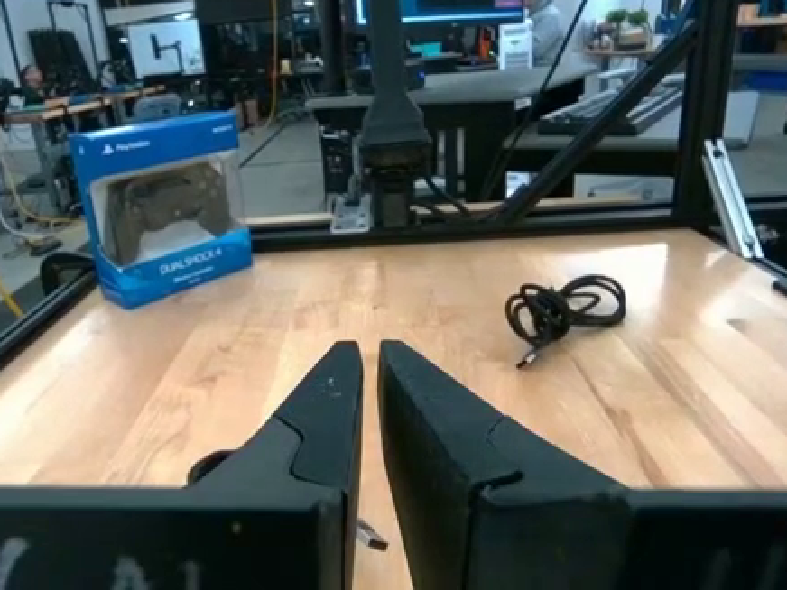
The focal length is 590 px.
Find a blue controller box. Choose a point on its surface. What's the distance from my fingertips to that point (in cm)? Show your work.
Where the fingertips would meet: pixel (367, 373), depth ≈ 11.0 cm
Blue controller box: pixel (157, 177), depth ≈ 62.5 cm
Forward = object depth − fingertip depth = 62.5 − 11.0 = 51.5 cm
Right of the fingertips ≈ -17.5 cm
Down from the fingertips ≈ -11.9 cm
Straight-line distance = √(forward² + right² + down²) = √(51.5² + (-17.5)² + (-11.9)²) = 55.7 cm
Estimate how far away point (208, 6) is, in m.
4.901
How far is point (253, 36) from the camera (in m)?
4.923
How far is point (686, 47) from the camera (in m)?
0.651
